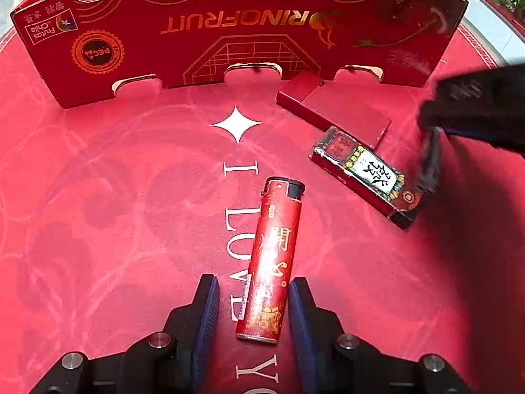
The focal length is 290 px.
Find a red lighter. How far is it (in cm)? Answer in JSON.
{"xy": [271, 264], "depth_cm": 12.4}
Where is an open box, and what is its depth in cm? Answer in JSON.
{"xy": [240, 26], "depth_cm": 14.1}
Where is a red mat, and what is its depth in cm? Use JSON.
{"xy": [69, 221], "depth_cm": 13.7}
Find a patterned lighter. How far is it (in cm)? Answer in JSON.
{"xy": [368, 174], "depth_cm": 14.1}
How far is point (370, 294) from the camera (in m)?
0.13
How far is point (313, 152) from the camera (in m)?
0.15
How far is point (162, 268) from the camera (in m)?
0.13
